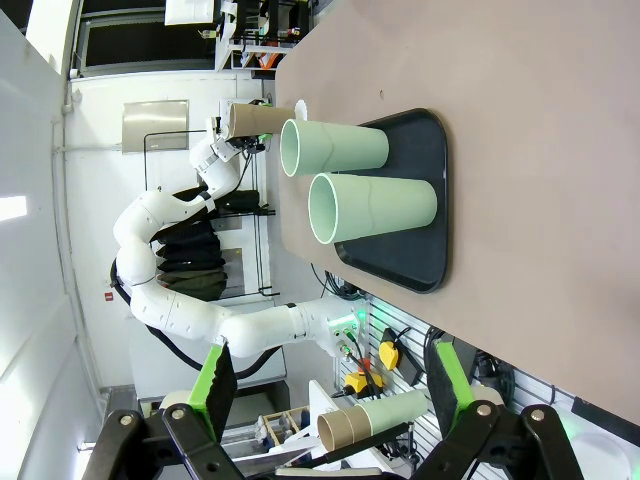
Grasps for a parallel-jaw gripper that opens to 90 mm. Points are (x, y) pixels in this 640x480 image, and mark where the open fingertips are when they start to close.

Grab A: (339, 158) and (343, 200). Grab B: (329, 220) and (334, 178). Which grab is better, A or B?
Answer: A

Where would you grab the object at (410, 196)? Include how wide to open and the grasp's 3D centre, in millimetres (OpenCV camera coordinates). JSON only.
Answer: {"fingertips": [[351, 169], [352, 243]], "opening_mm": 90, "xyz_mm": [36, -51, 433]}

